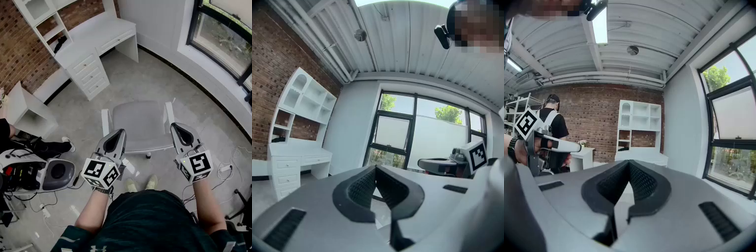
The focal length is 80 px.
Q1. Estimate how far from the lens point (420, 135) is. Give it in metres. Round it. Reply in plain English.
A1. 1.6 m, roughly.

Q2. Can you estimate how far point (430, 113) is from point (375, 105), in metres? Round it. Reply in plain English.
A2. I'd say 1.4 m.

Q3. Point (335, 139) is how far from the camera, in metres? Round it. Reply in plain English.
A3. I'd estimate 1.7 m.

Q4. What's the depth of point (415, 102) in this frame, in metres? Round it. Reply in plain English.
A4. It's roughly 1.8 m from the lens.

